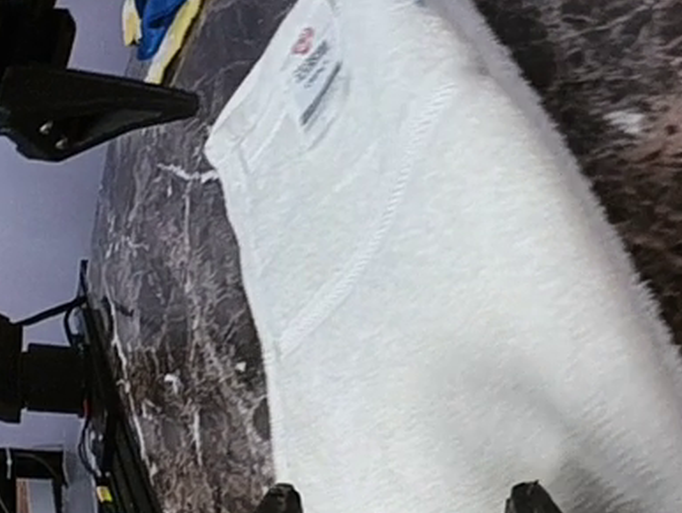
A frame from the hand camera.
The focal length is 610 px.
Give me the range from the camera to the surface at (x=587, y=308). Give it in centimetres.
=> approximately 9.1 centimetres
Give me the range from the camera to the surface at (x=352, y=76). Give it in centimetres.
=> approximately 15.4 centimetres
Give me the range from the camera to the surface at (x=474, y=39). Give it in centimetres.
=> approximately 12.1 centimetres
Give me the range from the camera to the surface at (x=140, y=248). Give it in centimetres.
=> approximately 41.9 centimetres
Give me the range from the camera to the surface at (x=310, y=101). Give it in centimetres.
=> approximately 17.9 centimetres
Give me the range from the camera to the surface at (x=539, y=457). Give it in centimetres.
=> approximately 9.9 centimetres
